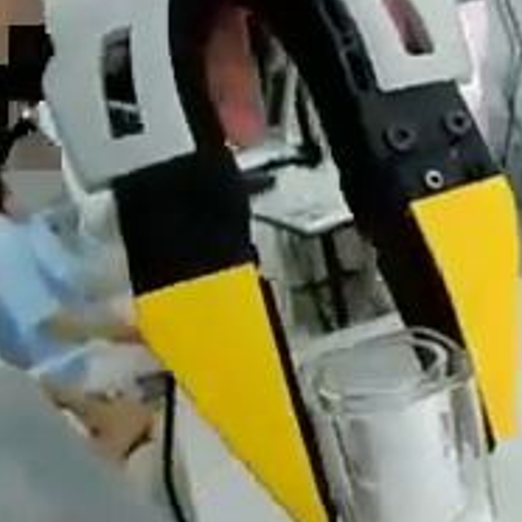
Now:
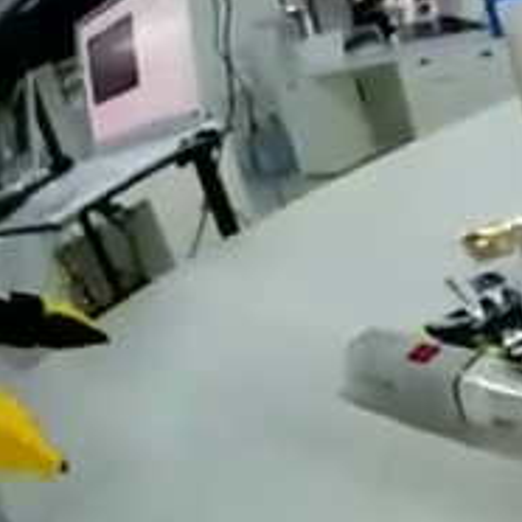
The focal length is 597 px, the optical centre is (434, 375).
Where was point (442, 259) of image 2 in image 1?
out of view
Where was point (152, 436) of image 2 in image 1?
hidden
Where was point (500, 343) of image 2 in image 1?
out of view
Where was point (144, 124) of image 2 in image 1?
hidden
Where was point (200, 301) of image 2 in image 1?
hidden
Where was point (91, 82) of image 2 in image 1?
hidden
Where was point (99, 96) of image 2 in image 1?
hidden
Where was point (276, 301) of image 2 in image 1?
[520, 388]
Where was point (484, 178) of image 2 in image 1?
out of view
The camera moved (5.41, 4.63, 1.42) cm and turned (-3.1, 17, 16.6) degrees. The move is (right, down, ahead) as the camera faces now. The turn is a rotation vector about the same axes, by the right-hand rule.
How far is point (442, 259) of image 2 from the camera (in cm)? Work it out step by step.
In image 1: out of view, so can't triangulate
Depth ≈ 47.7 cm
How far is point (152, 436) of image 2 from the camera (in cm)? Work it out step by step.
In image 1: hidden, so can't triangulate
Depth ≈ 35.9 cm
